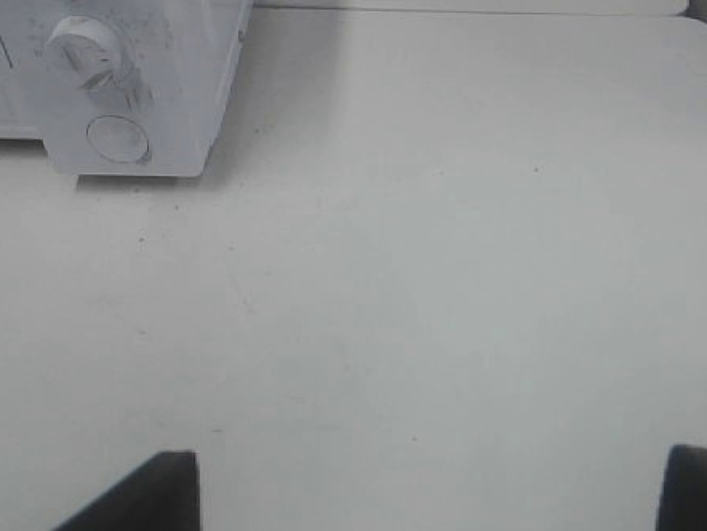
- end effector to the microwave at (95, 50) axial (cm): 35.0
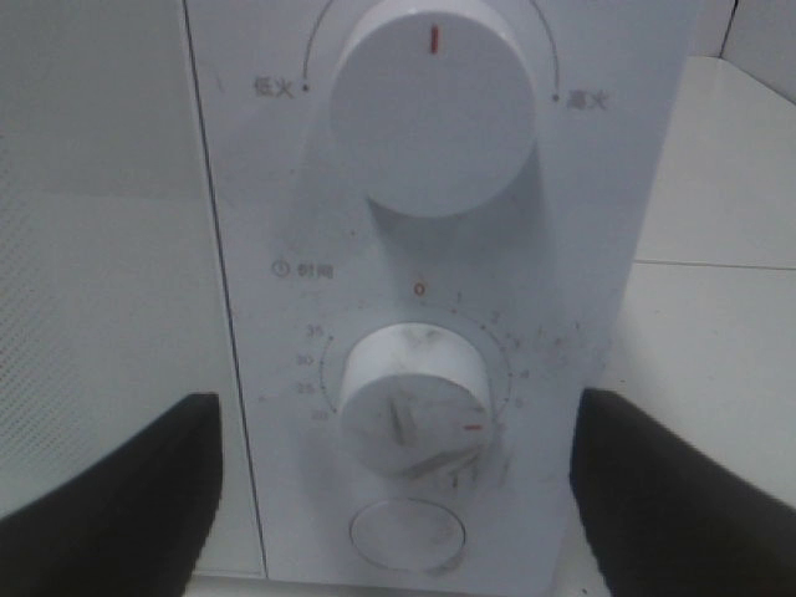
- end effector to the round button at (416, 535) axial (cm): 4.9
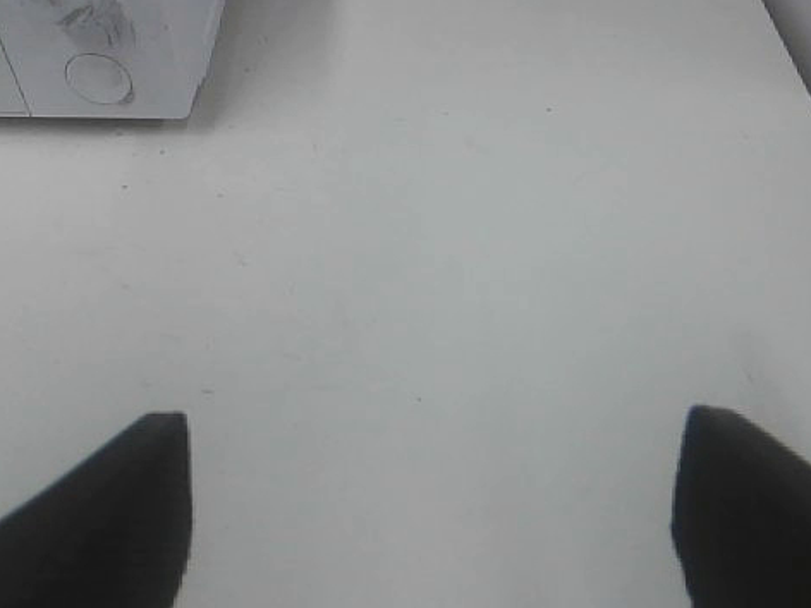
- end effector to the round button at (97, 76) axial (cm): 39.4
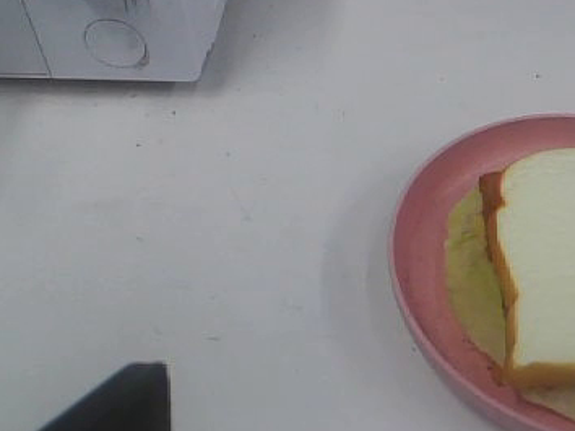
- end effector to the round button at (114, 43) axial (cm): 39.9
